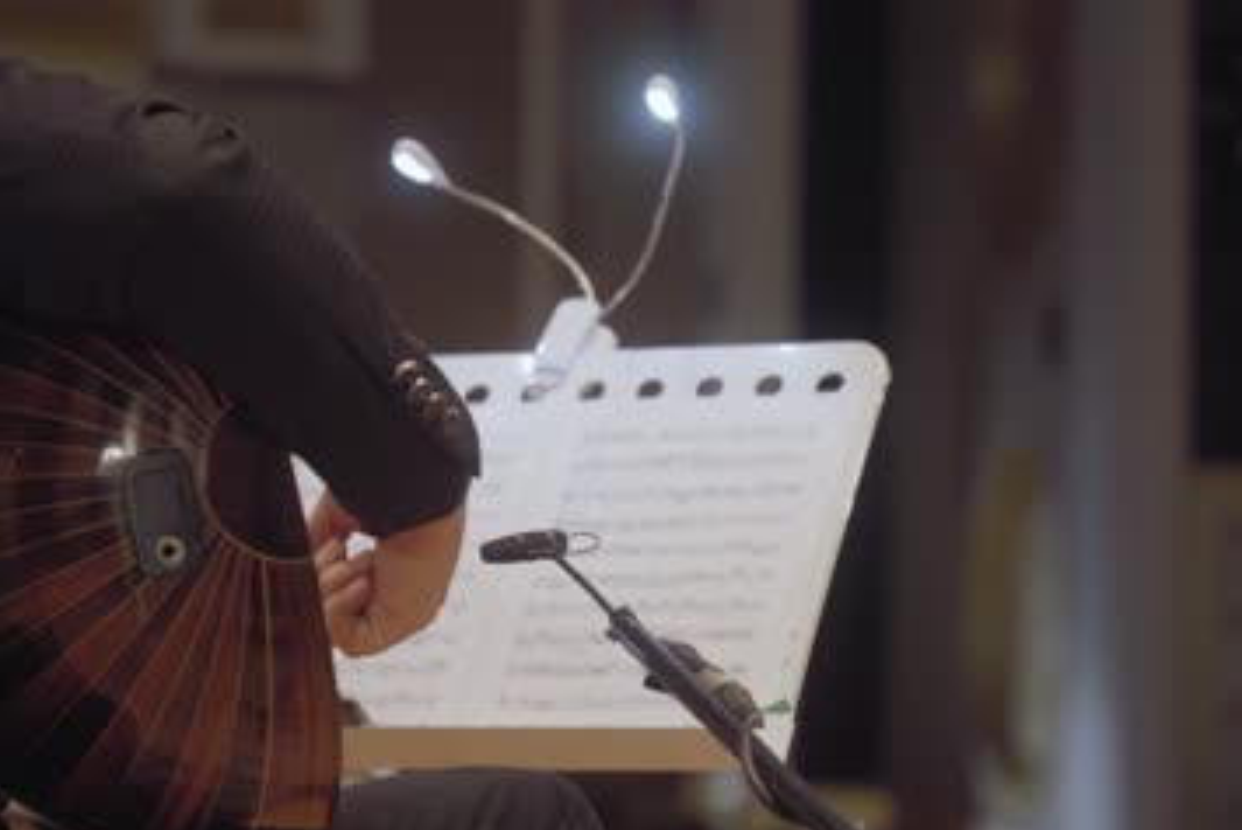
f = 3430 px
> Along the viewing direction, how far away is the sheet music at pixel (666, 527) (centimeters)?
248.6 centimeters
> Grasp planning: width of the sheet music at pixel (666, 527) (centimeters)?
44.6 centimeters
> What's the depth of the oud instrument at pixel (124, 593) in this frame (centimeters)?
202.3 centimeters
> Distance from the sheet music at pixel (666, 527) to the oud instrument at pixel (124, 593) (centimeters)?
58.3 centimeters
